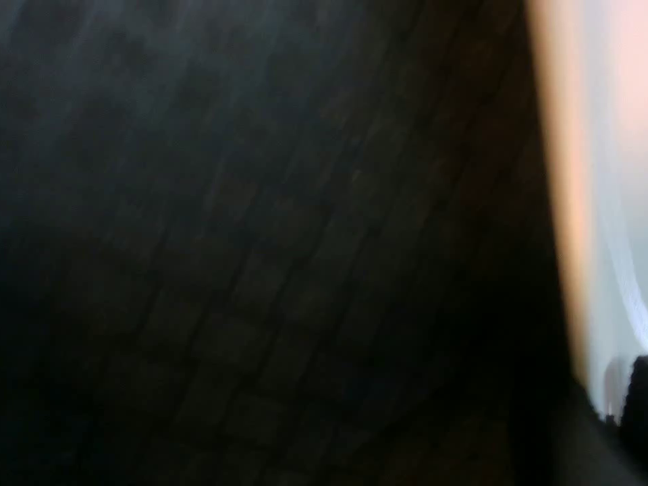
Tell me how far into the scene point (73, 382) sits, measured from the camera. Give it in centimeters.
8.6
Calculate the distance from point (292, 50) to point (617, 233). Give it in centimeters.
6.5
How far is it from point (234, 310) over to point (23, 71)? Give it in centimeters.
4.1
What is the distance between the camera and point (568, 391)? Give it in centimeters.
10.0
What's the range from the camera to point (396, 303)? Give it in centimeters.
10.3
what's the real distance point (568, 391) to point (73, 382)
Give it in centimeters.
7.7
